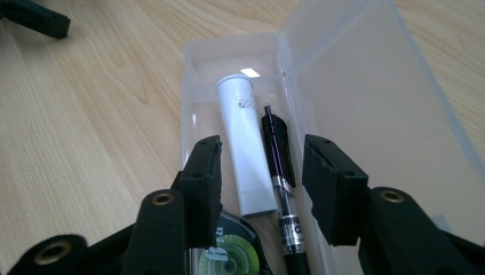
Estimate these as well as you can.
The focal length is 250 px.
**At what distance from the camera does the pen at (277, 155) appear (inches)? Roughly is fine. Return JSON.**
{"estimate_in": 6}

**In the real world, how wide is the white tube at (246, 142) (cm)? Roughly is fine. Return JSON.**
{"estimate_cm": 2}

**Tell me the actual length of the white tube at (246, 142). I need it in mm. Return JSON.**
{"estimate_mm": 87}

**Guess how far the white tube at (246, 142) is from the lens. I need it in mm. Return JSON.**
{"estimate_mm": 150}

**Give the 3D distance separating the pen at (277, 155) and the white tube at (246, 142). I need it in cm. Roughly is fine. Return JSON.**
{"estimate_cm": 2}

